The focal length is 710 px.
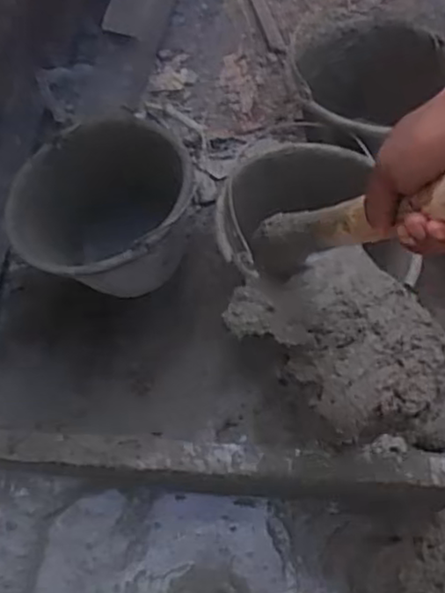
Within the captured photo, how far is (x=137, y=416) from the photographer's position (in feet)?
3.773

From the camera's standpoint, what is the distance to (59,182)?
3.840 feet

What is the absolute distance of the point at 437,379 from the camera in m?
0.748

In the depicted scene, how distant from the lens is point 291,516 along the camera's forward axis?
40.31 inches

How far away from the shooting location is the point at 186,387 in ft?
3.818

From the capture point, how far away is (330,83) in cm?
118.2

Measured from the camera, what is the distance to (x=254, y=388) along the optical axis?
3.759ft

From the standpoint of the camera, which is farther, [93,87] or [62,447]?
[93,87]

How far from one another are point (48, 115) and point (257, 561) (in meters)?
0.891

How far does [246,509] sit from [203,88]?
0.813 metres

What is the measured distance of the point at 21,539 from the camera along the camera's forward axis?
3.277ft

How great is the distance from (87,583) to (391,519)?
43.5cm

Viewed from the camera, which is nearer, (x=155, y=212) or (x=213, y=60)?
(x=155, y=212)

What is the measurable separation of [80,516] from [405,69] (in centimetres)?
88.6

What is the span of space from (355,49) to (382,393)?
70.1 centimetres

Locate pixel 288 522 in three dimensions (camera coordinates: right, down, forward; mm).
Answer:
(97, 328, 1022)

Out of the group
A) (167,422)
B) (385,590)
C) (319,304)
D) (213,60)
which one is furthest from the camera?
(213,60)

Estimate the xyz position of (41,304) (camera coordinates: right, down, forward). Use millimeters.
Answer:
(-316, 15, 1258)

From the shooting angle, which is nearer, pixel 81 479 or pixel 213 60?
pixel 81 479

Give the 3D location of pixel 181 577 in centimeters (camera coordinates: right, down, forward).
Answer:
(-5.7, 39.8, 100.3)

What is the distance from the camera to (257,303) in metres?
0.770

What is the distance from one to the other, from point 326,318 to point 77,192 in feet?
1.916

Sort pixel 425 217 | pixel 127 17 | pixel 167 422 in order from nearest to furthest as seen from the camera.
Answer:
pixel 425 217
pixel 167 422
pixel 127 17
